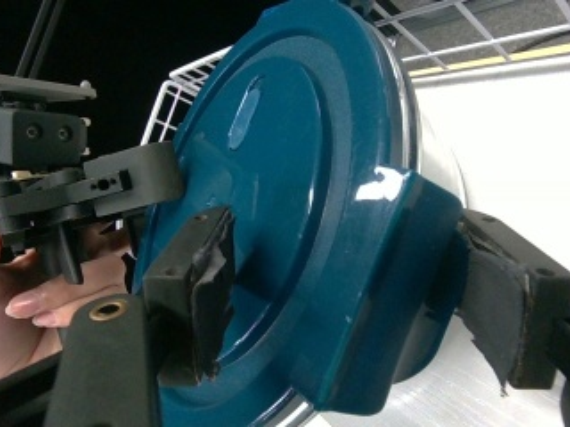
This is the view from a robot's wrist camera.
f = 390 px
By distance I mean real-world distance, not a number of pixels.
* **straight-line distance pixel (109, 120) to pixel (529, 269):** 111.8cm
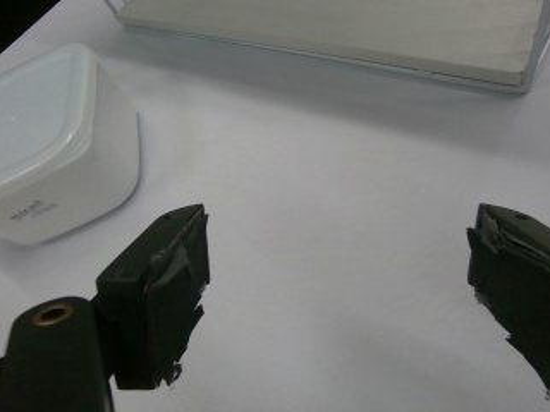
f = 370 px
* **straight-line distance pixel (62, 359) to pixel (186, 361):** 15.1cm
